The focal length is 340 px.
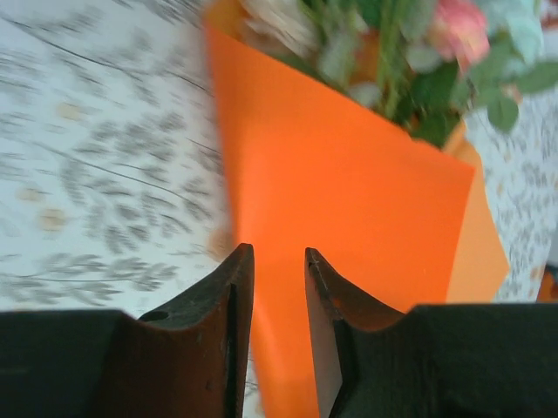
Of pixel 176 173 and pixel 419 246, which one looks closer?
pixel 176 173

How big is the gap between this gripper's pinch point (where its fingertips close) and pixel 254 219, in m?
0.113

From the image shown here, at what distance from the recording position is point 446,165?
0.325 m

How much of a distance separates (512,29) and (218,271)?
403 millimetres

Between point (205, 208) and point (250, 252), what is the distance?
0.439 ft

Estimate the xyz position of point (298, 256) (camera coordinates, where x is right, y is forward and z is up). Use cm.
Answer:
(1.9, 28.3, -3.9)

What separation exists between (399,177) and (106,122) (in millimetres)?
238

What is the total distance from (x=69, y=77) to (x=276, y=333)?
0.786 ft

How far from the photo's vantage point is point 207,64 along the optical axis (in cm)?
24.2

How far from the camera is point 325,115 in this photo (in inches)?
9.96

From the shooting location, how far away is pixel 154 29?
22.1 cm

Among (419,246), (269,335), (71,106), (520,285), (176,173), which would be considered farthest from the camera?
(520,285)

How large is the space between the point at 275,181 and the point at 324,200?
0.159 ft

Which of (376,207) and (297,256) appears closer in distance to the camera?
(297,256)

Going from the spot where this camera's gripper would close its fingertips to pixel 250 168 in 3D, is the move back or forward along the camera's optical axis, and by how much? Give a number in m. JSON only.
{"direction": "forward", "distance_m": 0.099}

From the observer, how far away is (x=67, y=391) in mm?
30

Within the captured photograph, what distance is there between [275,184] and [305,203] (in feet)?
0.107

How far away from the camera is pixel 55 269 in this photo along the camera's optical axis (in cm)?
21.4

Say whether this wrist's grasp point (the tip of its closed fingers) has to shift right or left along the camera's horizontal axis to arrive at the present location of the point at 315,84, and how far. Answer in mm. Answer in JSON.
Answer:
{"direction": "right", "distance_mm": 26}

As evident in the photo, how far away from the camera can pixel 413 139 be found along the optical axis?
30.0 centimetres

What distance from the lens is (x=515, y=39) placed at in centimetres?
33.9

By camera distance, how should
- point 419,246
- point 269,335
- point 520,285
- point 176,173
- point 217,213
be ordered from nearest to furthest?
point 176,173
point 217,213
point 269,335
point 419,246
point 520,285

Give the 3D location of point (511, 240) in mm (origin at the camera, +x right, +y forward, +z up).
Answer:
(377, 540, -50)

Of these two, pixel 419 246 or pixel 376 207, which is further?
pixel 419 246

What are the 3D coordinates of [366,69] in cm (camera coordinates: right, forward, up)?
(6.9, 25.6, 10.6)

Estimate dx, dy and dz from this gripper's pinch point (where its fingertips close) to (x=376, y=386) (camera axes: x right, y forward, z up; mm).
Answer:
(13, -102, -6)

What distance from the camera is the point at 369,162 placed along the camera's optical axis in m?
0.287
